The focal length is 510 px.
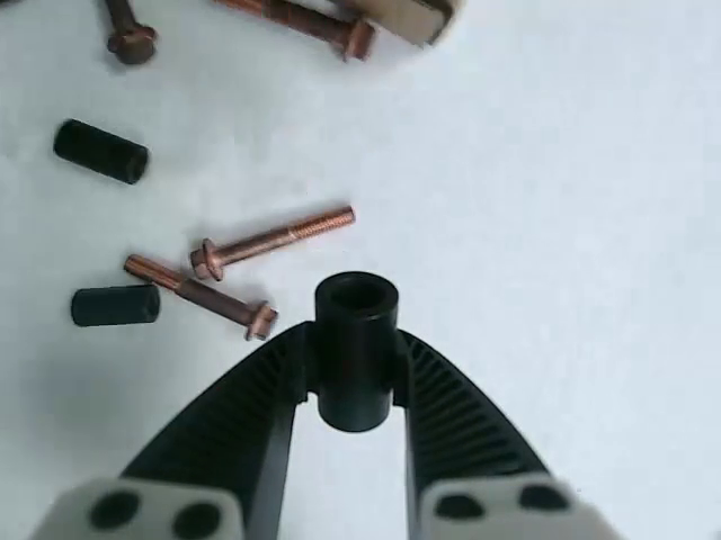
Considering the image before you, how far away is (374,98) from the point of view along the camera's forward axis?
0.723 feet

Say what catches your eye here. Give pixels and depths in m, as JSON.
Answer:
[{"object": "sleeve", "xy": [357, 358], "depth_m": 0.122}]

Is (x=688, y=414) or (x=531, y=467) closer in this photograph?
(x=531, y=467)

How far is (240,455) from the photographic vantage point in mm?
87

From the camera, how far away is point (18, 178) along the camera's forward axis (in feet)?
0.74

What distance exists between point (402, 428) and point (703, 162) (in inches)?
7.25

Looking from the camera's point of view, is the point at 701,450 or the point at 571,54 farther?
the point at 701,450

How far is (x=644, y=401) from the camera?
0.25 m

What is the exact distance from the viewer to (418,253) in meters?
0.23

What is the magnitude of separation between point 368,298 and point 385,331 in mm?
14

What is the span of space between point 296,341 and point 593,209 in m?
0.17

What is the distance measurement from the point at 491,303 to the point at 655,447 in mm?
113

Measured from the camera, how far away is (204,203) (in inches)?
9.02

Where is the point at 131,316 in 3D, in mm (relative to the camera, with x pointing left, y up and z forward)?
(106, -21, 226)

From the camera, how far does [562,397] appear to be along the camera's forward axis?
24.8cm

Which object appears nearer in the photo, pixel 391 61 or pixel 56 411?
pixel 391 61

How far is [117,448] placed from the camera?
254 millimetres

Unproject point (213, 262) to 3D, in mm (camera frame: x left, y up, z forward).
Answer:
(68, 3, 220)
